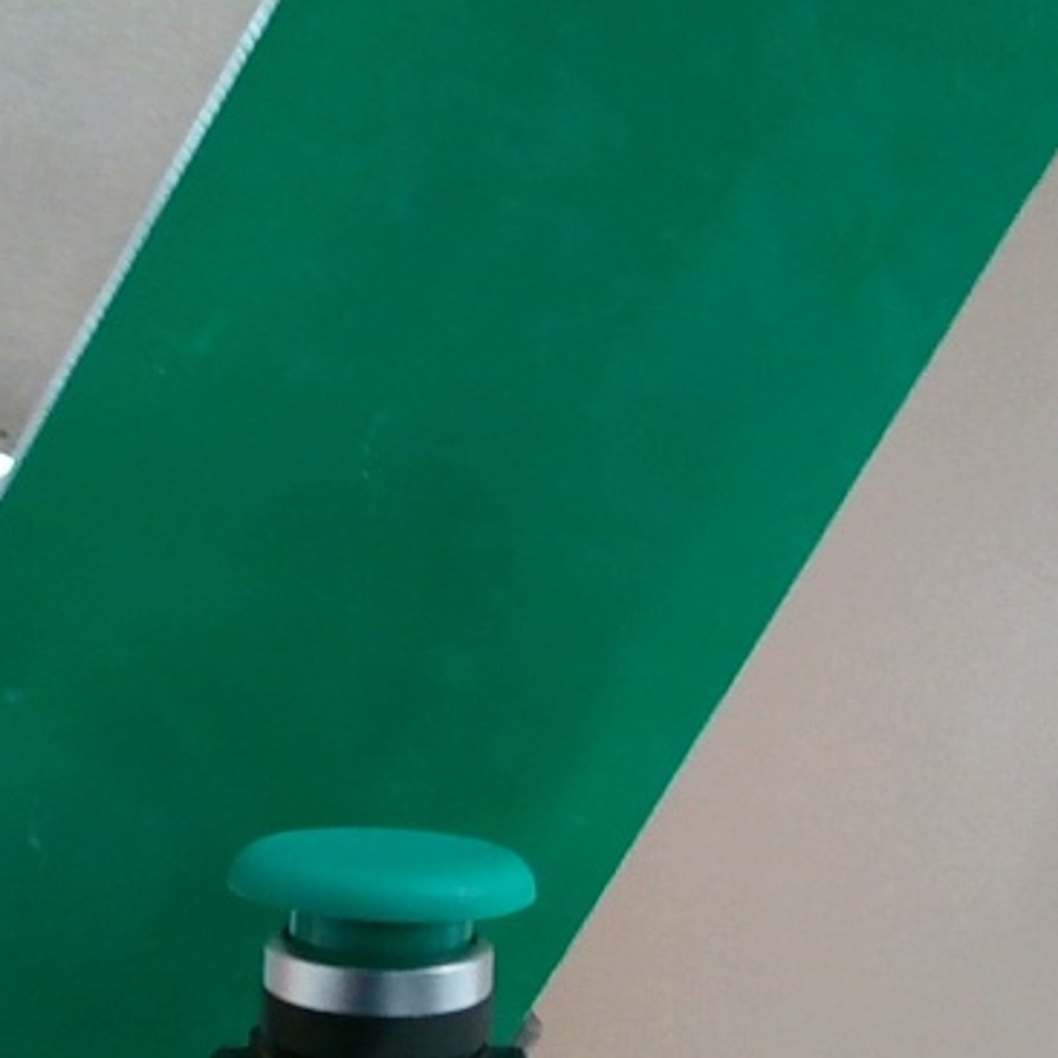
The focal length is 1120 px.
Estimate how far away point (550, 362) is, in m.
0.214
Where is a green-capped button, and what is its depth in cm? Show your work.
Position in the image: (368, 894)
Endpoints: (228, 886), (523, 907)
Apparent size = √((523 − 228)² + (907 − 886)²) = 296 px
Real size ≈ 3.8 cm
Distance = focal length × real size ÷ apparent size = 1120 × 3.8 ÷ 296 = 14.4 cm
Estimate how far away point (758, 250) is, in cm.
22.0
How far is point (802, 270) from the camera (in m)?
0.224
